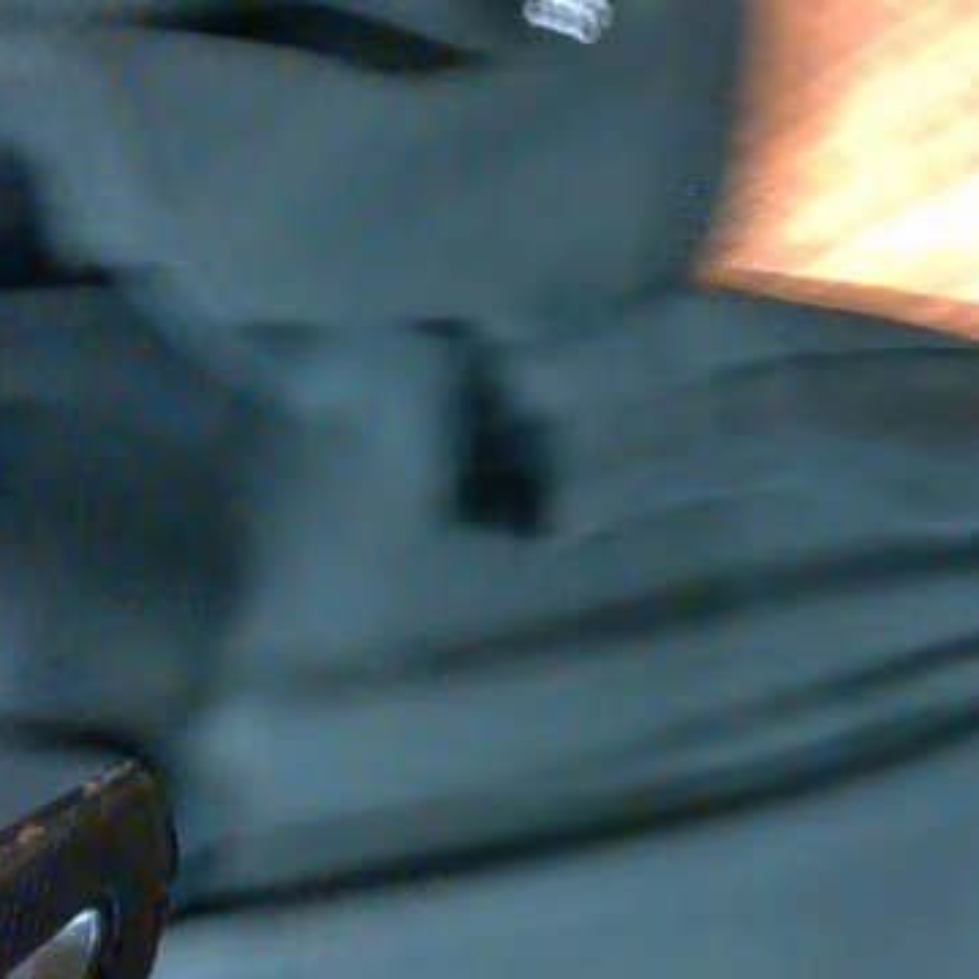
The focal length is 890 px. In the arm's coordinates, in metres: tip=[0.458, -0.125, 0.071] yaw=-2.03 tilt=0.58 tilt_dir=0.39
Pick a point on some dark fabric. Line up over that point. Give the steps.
Dark fabric: pixel (596, 586)
Spot straight below the gripper: (802, 652)
Offset right in the image ≈ -0.044 m
Offset up in the image ≈ 0.010 m
Image right, in the arm's axes = (cos(yaw), sin(yaw)) = (cos(-2.03), sin(-2.03)) = (-0.443, -0.896)
Image up, in the arm's axes = (-sin(yaw), cos(yaw)) = (0.896, -0.443)
Move = offset right × image right + offset up × image up = -0.044 × (-0.443, -0.896) + 0.010 × (0.896, -0.443) = (0.028, 0.035) m
Goal = tip + move = (0.458, -0.125) + (0.028, 0.035) = (0.486, -0.090) m
Distance to move = √(0.028² + 0.035²) = 0.045 m
Already lined up (within 0.02 m)? 0.045 ≥ 0.02, so no
